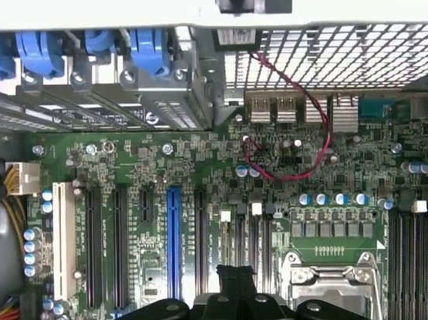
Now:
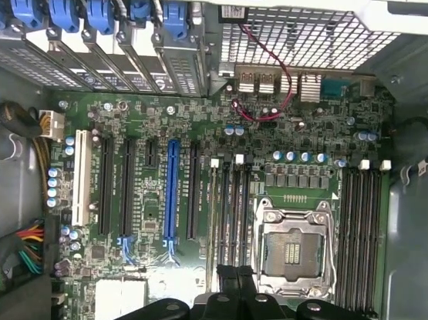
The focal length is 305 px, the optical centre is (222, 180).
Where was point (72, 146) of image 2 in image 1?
[50, 202]
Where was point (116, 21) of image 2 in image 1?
[68, 58]
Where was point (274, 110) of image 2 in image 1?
[297, 142]
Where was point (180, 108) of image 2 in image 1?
[179, 146]
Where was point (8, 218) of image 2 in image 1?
out of view
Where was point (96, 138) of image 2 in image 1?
[77, 191]
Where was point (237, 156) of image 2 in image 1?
[254, 205]
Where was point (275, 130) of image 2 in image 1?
[300, 166]
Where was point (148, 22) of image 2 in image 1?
[114, 55]
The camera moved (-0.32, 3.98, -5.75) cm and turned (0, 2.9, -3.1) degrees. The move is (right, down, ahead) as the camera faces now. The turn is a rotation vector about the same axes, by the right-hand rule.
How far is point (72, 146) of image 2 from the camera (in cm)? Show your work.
Match in image 1: (50, 202)
Lens distortion: small
Without the rotation = (50, 202) rotated by (0, -2.9, 3.1) degrees = (28, 193)
Disparity in y = 193 − 146 = 47 px
Pixels from centre = 193 − 180 = 13 px
Depth = (focal length × move down − pixels from centre × move ahead) / disparity = (305 × 3.98 − 13 × (-5.75)) / 47 = (1213.9 − (-74.75)) / 47 = 1288.65 / 47 = 27.4 cm
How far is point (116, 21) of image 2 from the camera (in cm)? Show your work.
Match in image 1: (68, 58)
Lens distortion: small
Without the rotation = (68, 58) rotated by (0, -2.9, 3.1) degrees = (55, 46)
Disparity in x = 55 − 116 = -61 px
Pixels from centre = 55 − 222 = -167 px
Depth = (focal length × move right − pixels from centre × move ahead) / disparity = (305 × (-0.32) − (-167) × (-5.75)) / (-61) = (-97.6 − 960.25) / (-61) = -1057.85 / (-61) = 17.3 cm
